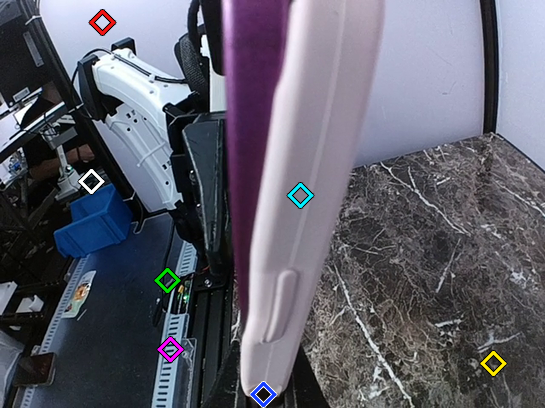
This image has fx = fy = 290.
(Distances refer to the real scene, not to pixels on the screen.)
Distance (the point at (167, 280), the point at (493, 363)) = 578 mm
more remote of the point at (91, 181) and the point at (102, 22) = the point at (91, 181)
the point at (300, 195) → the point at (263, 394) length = 61 mm
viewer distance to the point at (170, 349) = 425 mm
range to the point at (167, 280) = 559 mm
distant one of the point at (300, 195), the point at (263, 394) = the point at (263, 394)
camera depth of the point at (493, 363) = 252 mm
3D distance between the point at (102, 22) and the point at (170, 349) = 665 mm
